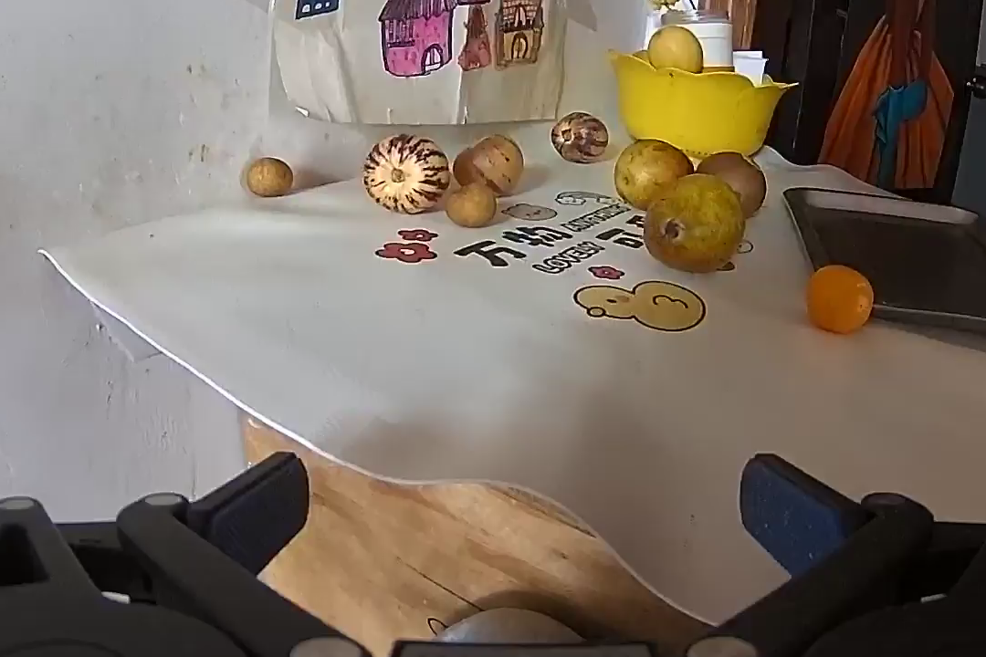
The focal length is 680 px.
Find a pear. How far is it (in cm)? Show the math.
Location: (693, 223)
Endpoints: (684, 271), (704, 174)
Size in the image = sqrt((704 - 684)^2 + (271 - 174)^2) = 99 px
True size ≈ 5.5 cm
Depth = focal length * true size / size in the image = 680 * 5.5 / 99 = 37.8 cm
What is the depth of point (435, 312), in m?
0.289
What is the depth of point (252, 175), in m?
0.393
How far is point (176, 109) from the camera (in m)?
0.345
